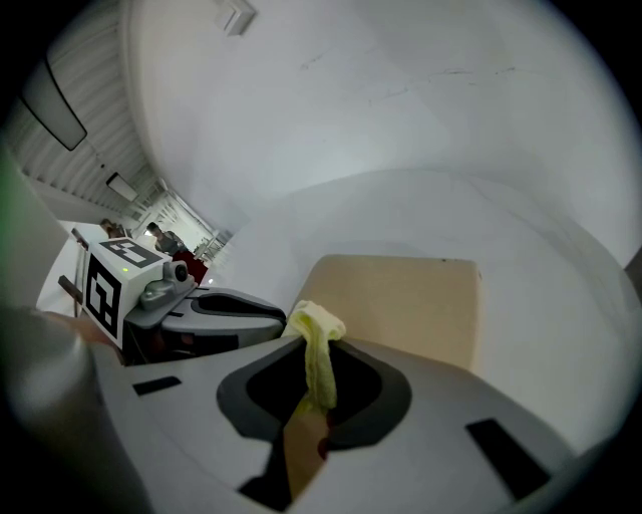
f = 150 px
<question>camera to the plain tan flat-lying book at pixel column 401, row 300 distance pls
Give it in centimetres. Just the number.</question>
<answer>10.4</answer>
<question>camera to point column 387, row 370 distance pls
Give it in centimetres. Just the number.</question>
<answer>5.7</answer>
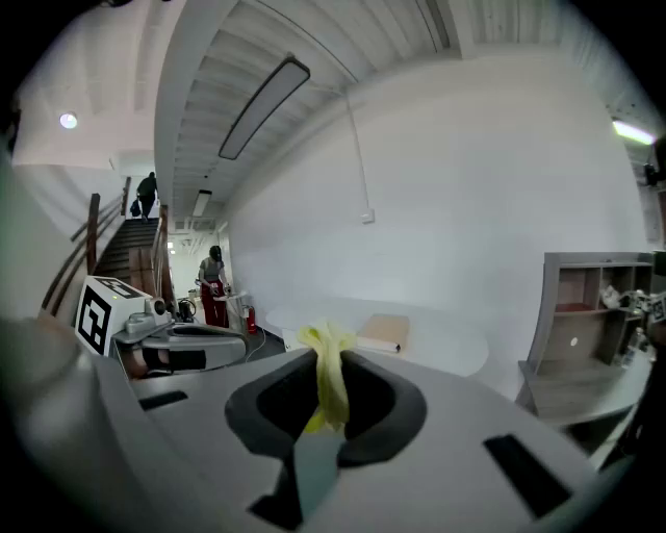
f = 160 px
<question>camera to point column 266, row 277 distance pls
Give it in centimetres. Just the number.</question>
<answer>199.3</answer>
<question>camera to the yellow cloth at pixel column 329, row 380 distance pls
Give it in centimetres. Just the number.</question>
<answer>8.7</answer>
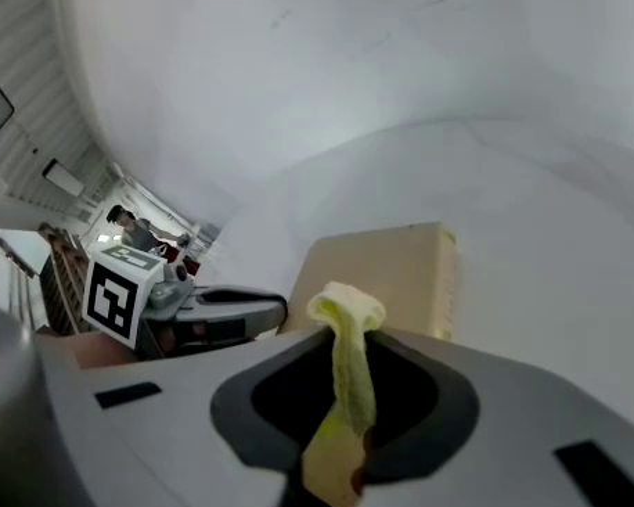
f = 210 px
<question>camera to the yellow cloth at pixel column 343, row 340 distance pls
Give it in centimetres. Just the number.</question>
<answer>9.3</answer>
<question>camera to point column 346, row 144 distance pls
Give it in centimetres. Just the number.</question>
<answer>47.0</answer>
